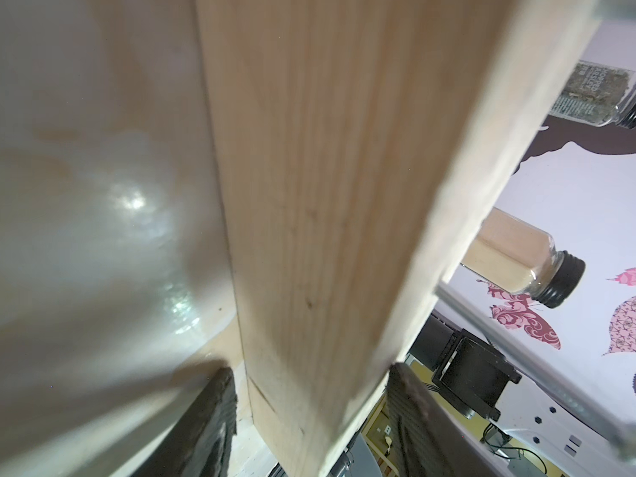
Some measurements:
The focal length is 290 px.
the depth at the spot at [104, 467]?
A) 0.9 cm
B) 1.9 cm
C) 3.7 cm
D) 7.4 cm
D) 7.4 cm
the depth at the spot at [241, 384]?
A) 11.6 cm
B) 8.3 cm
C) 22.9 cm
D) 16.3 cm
A) 11.6 cm
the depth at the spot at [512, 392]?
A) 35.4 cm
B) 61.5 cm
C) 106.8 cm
A) 35.4 cm
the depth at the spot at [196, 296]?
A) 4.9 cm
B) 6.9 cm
B) 6.9 cm
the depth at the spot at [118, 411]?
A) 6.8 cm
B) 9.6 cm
A) 6.8 cm
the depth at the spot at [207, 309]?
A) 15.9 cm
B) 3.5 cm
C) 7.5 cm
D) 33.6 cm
C) 7.5 cm
